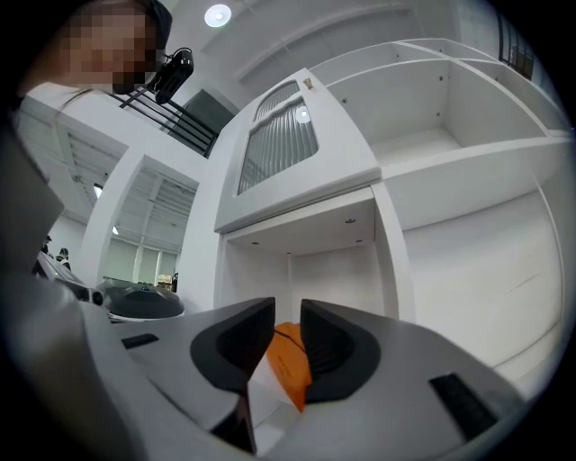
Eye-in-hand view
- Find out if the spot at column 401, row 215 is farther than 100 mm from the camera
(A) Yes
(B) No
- A
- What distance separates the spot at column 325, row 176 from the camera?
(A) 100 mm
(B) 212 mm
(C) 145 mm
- C
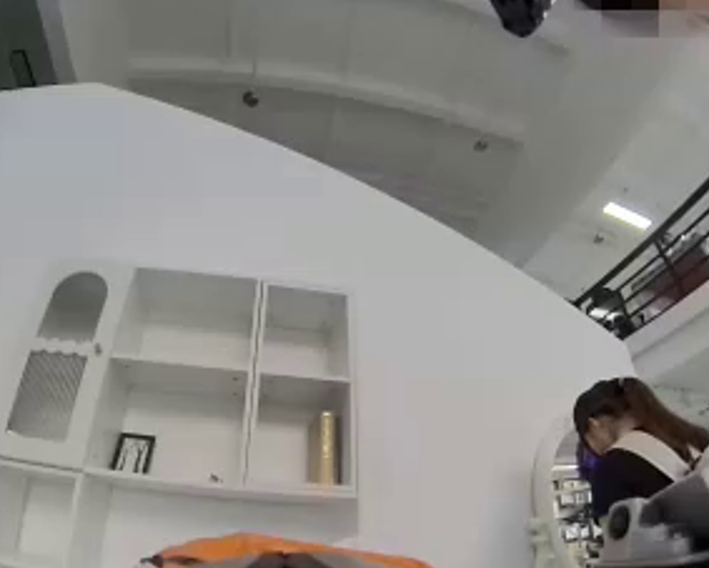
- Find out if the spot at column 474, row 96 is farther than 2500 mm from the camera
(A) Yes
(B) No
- A
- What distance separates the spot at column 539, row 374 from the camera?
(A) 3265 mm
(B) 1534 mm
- B
